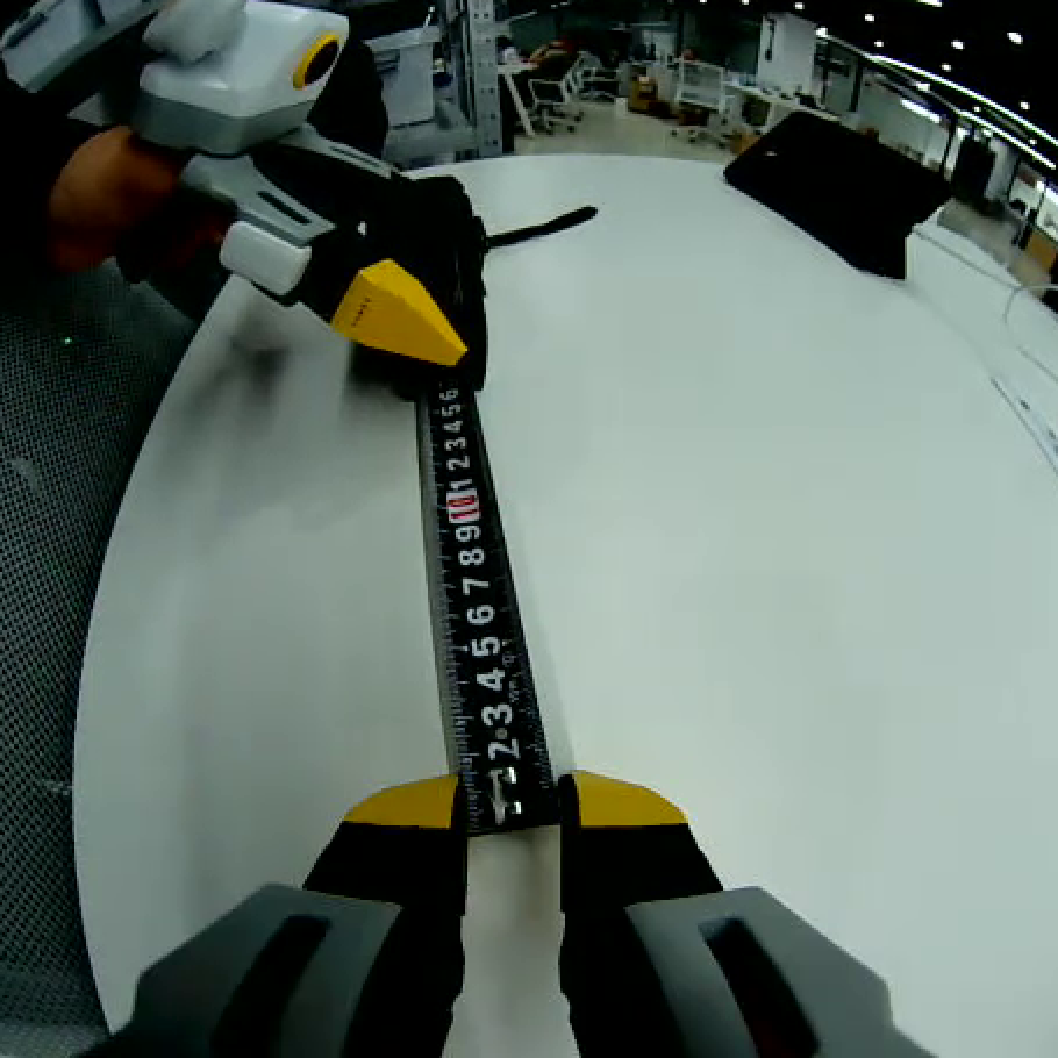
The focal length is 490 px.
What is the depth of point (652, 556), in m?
0.16
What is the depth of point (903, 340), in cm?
23.0
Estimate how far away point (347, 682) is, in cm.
14.2
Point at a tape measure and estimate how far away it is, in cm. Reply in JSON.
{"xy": [489, 696], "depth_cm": 11.8}
